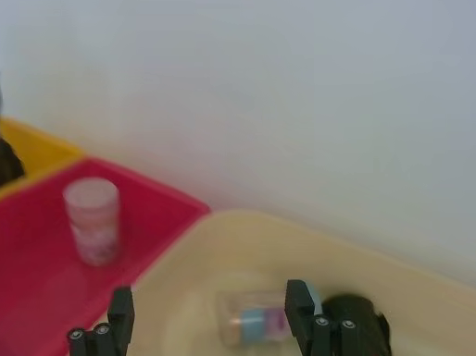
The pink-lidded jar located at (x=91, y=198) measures 0.04 metres across.
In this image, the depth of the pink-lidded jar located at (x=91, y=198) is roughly 0.34 metres.
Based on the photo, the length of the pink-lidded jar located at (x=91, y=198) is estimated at 0.09 metres.
